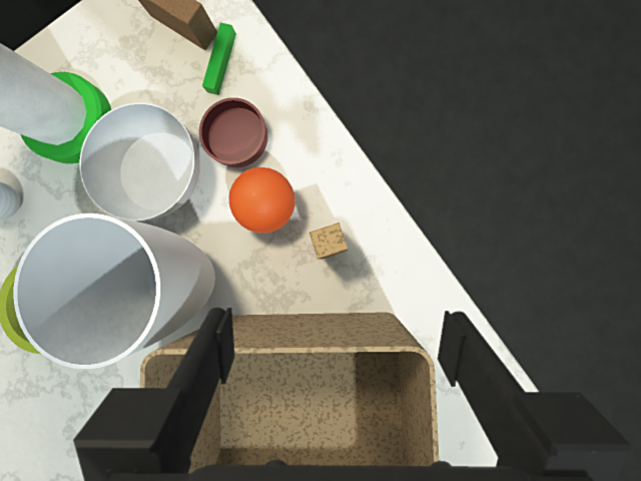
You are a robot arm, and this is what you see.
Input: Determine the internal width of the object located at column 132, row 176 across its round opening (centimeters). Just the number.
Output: 11
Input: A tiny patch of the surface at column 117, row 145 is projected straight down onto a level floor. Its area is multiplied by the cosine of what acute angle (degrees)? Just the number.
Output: 61
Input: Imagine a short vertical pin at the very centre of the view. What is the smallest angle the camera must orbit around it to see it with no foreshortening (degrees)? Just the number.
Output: 85
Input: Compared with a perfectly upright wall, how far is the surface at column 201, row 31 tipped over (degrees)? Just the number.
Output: 0
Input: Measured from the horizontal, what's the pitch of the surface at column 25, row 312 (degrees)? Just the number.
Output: 89
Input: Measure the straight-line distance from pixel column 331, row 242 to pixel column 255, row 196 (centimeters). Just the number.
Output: 7
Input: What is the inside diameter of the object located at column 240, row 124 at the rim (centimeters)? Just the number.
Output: 6
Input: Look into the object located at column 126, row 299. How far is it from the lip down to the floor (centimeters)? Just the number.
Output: 13
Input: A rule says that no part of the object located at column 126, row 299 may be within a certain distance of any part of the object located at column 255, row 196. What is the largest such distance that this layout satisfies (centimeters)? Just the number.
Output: 4
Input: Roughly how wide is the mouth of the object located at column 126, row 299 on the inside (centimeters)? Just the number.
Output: 9
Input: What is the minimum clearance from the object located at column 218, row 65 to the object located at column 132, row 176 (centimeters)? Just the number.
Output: 5
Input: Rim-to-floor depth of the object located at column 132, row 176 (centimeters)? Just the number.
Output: 4
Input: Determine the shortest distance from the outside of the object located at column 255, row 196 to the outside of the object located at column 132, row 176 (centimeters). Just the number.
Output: 4
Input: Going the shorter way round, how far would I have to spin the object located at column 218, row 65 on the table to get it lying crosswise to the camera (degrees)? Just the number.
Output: 75
